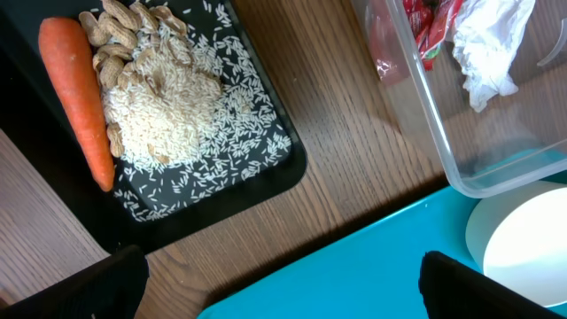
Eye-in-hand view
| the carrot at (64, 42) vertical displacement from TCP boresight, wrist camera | up by 0.058 m |
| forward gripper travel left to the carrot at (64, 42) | 0.141 m |
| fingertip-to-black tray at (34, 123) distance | 0.243 m |
